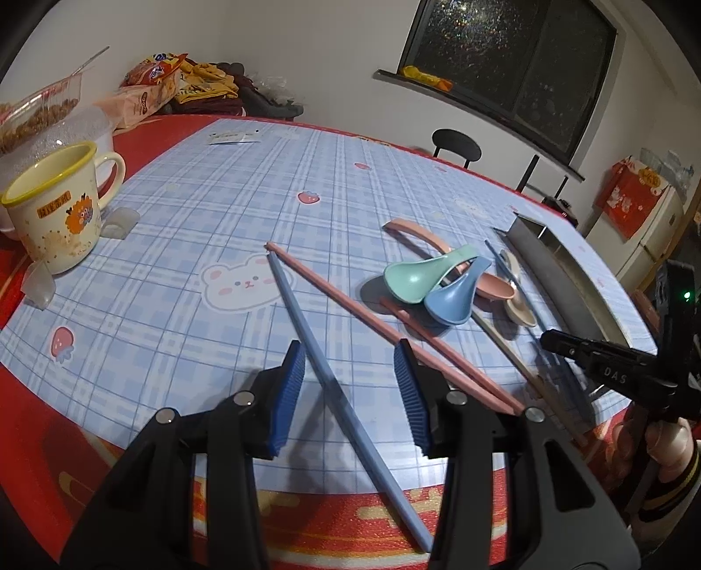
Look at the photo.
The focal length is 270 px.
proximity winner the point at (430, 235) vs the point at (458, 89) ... The point at (430, 235)
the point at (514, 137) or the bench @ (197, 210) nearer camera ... The bench @ (197, 210)
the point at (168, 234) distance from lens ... 0.192 meters
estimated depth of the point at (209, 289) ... 0.167 meters
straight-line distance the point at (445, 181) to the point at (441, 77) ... 1.079 meters
